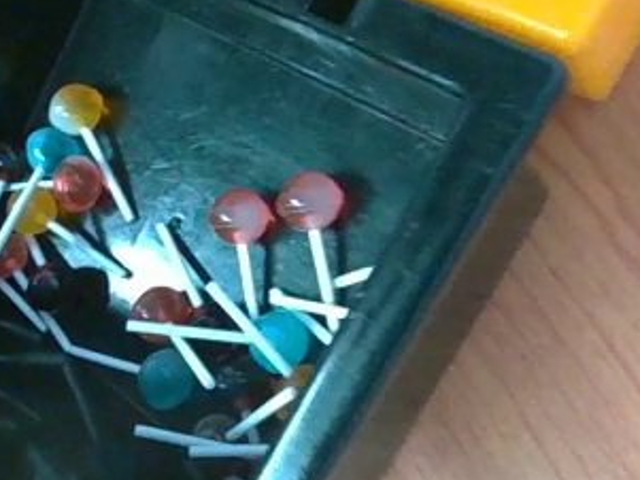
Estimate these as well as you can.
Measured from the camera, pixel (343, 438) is 11.9 centimeters away.
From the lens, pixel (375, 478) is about 18.3 centimeters away.
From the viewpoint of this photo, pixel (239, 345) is 20.1 centimeters away.
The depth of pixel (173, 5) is 22.2 centimeters.
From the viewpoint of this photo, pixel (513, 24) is 11.5 centimeters away.
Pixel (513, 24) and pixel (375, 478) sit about 10.6 centimeters from each other.
